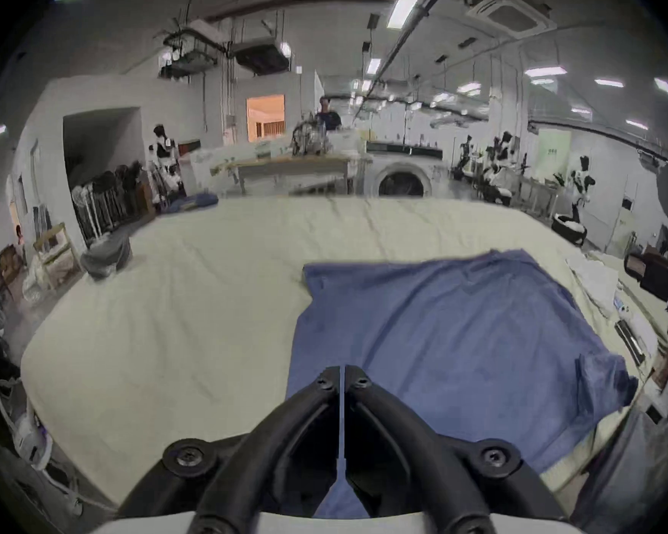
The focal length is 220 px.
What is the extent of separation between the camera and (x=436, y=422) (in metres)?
0.192

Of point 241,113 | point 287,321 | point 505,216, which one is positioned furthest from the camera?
point 241,113

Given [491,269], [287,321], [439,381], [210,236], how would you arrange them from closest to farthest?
[439,381], [287,321], [491,269], [210,236]

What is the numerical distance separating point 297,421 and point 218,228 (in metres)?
0.683

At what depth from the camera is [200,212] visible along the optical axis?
773 millimetres

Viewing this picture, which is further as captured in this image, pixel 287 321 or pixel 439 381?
pixel 287 321

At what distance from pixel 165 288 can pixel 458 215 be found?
0.976 metres

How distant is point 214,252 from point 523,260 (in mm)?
794

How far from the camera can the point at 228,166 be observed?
3.822 ft

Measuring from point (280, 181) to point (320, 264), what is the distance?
1.279 metres

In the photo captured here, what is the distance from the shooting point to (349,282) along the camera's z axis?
39.8 centimetres

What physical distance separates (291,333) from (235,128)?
679.1 centimetres

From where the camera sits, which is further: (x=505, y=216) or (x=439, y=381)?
(x=505, y=216)

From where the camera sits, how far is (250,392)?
0.223 m

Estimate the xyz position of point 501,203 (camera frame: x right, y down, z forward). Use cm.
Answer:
(328.4, -128.3, 334.2)

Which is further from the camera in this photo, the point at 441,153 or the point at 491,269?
the point at 441,153

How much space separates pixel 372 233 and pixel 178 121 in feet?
19.479

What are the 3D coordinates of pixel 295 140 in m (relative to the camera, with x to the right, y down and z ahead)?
(-0.263, -0.862, 1.308)

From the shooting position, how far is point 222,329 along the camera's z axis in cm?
29.9

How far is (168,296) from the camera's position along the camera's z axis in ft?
1.143

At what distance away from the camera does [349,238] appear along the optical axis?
1.856ft

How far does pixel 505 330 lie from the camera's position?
0.288 metres

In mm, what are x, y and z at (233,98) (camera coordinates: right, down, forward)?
(-2855, -4786, 4523)
